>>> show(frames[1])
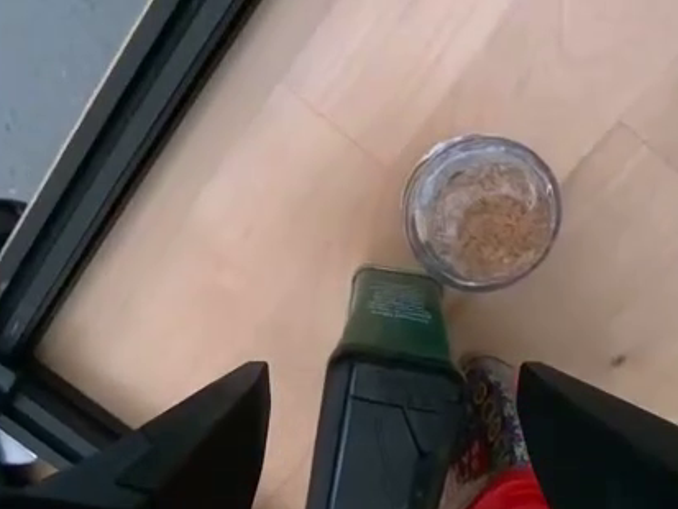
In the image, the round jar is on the right.
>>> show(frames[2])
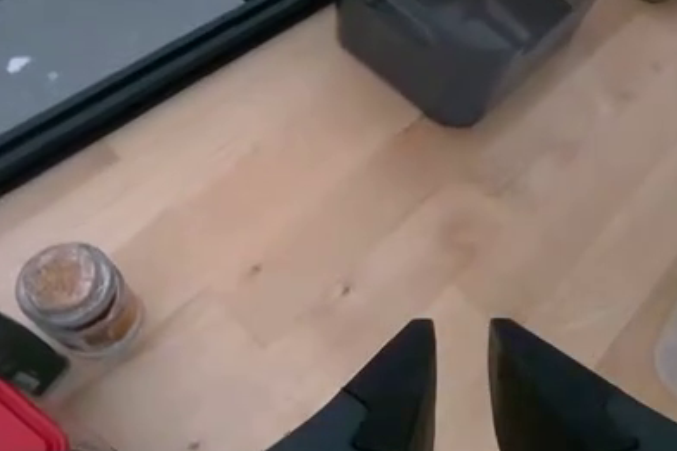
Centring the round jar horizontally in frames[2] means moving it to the right.
